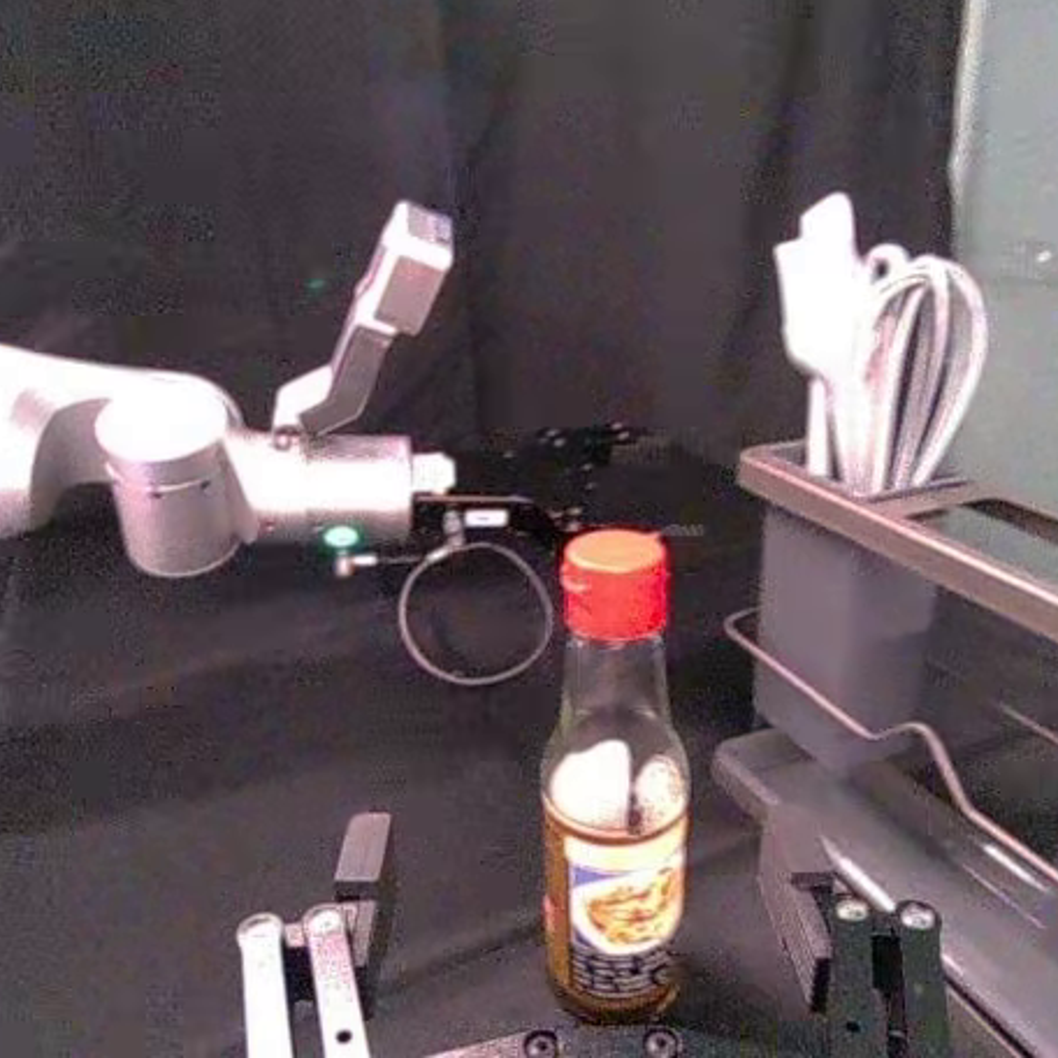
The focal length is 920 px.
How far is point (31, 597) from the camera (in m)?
0.630
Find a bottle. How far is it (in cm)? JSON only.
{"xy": [613, 875], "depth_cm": 27.3}
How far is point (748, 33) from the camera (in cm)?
84.6
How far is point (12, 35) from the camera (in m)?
0.706
